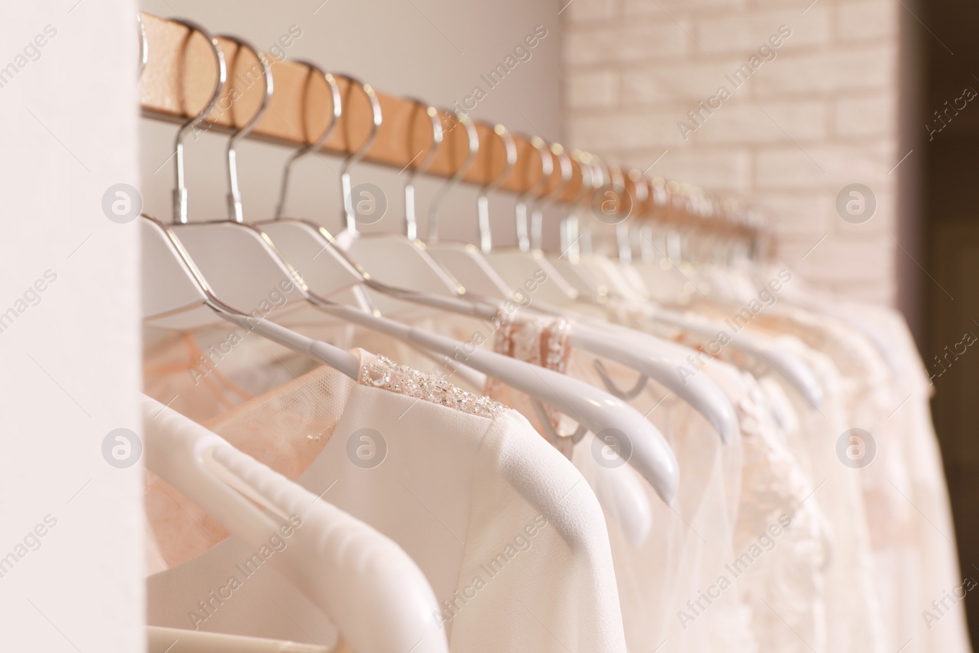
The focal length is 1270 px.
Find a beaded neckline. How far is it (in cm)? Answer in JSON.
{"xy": [424, 387], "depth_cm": 44.8}
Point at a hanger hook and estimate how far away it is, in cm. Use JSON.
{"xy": [196, 119], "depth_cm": 55.8}
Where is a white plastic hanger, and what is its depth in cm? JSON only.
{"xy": [560, 391], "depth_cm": 48.0}
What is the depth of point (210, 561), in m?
0.462
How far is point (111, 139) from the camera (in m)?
0.307
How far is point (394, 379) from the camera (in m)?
0.452
